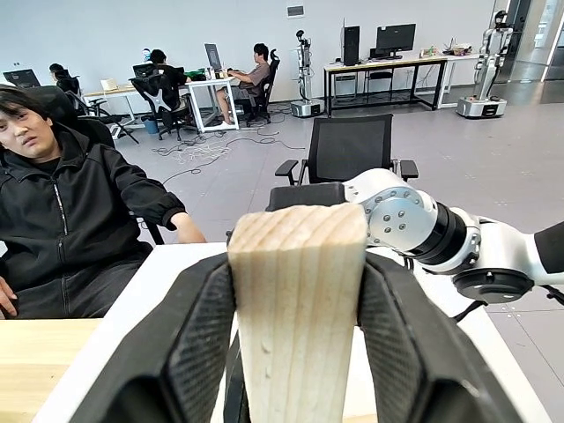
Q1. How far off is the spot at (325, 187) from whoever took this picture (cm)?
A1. 19.1

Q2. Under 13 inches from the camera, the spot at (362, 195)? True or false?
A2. true

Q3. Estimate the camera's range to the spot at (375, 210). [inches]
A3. 8.7

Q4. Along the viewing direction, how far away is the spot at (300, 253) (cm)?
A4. 7.8

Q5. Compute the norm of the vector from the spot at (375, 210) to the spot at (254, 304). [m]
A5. 0.163

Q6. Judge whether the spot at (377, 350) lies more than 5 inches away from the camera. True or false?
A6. false

